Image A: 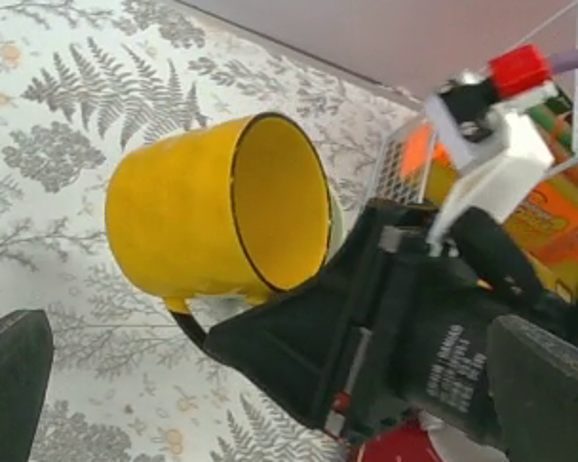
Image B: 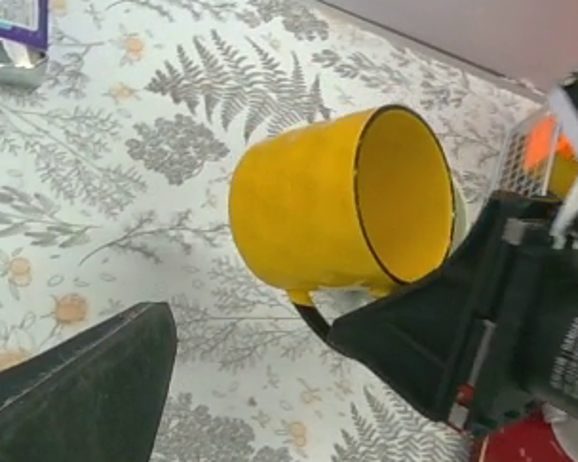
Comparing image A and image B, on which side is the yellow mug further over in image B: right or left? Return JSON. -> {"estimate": "right"}
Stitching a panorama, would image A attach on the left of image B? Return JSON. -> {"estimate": "no"}
